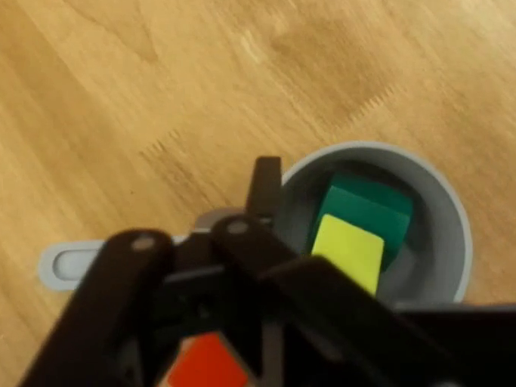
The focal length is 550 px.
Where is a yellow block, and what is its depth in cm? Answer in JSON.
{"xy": [350, 248], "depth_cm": 22.4}
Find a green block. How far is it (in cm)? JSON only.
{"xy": [366, 210], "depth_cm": 23.5}
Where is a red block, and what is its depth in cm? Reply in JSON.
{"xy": [207, 363], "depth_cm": 23.5}
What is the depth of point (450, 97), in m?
0.286
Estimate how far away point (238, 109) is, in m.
0.281
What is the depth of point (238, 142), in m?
0.279
